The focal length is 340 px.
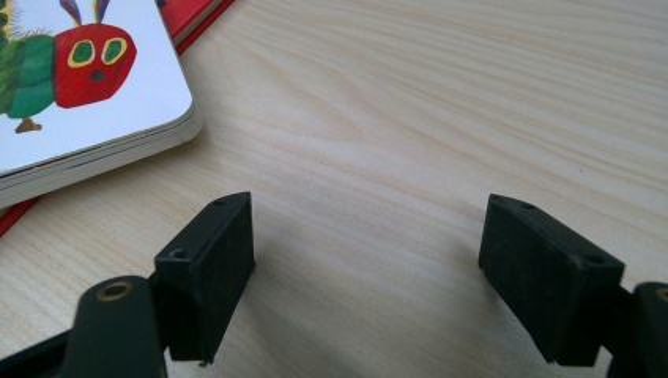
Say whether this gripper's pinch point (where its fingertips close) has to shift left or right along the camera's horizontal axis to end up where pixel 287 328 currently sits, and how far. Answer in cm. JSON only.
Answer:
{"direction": "left", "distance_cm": 2.2}

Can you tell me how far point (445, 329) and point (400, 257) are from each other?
2.3 cm

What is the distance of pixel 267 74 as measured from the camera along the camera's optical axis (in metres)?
0.147

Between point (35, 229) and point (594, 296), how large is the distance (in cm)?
15.2

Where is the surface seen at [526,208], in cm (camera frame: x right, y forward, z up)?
(4.6, 8.0, -0.5)

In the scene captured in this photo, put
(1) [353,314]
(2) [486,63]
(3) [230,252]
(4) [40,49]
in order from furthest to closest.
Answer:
(2) [486,63] → (4) [40,49] → (1) [353,314] → (3) [230,252]

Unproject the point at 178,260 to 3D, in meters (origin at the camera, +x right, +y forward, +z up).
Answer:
(-0.027, 0.059, -0.012)

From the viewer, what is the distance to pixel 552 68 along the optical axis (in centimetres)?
14.9

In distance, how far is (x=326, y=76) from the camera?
146 millimetres

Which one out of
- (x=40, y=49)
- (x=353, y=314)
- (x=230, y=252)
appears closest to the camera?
(x=230, y=252)

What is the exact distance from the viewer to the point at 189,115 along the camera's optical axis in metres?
0.110

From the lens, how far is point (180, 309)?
61 millimetres

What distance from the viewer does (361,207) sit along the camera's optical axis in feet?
0.375

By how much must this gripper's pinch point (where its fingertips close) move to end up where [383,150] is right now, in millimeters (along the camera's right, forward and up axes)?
(10, 14, 21)

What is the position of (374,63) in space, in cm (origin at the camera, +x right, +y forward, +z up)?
(1.8, 15.0, 5.5)

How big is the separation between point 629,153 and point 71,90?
19.5cm

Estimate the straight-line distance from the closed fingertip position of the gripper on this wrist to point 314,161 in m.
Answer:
0.025

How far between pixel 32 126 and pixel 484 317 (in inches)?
5.66

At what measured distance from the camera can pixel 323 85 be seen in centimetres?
14.3

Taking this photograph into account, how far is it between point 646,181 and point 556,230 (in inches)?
3.20

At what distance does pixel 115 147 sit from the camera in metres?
0.103

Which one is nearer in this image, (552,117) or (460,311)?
(460,311)

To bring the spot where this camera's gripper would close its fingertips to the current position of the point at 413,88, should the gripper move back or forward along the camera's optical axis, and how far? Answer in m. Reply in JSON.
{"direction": "forward", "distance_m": 0.030}

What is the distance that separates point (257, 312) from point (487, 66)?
5.36 inches

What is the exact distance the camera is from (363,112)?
0.445 ft

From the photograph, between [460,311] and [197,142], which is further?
[197,142]
